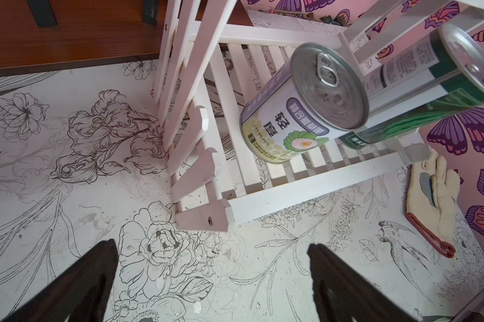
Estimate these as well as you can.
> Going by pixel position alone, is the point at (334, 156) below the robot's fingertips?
No
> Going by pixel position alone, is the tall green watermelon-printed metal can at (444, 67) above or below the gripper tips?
Above
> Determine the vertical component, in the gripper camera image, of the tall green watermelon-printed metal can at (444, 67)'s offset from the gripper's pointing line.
Up 62 mm
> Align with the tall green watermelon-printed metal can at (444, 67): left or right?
Right
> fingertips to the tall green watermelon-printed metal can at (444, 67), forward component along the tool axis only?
~109 mm
